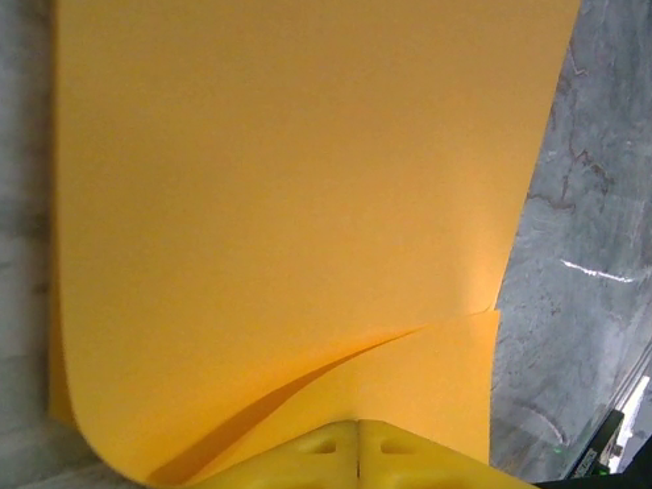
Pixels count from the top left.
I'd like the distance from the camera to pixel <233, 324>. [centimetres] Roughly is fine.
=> 7
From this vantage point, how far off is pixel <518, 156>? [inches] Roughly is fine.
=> 4
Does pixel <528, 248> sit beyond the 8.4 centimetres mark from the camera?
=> Yes.
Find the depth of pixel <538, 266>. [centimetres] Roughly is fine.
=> 15
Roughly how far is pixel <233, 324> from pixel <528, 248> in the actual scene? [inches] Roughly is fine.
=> 4
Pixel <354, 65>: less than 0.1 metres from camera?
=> Yes.
